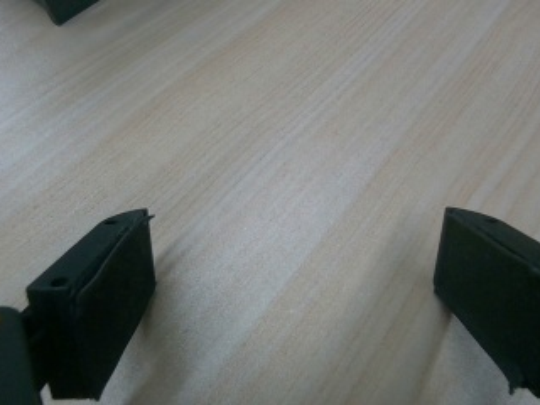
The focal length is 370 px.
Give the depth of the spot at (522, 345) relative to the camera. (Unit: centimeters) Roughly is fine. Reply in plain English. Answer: Somewhere near 7 cm.
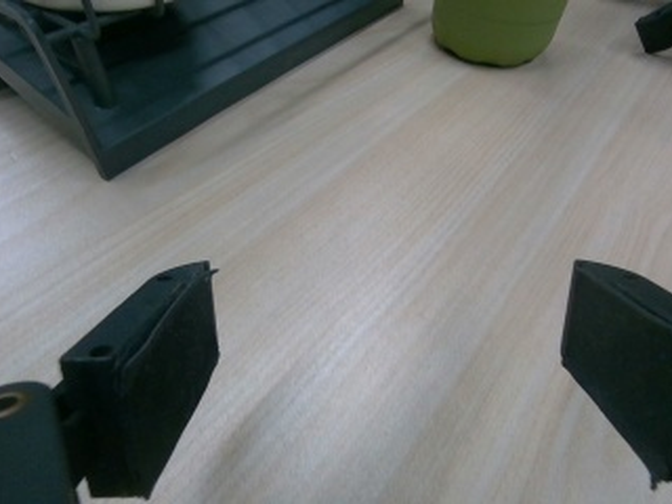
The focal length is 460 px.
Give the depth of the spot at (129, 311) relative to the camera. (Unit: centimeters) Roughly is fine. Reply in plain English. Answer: Somewhere near 7 cm.
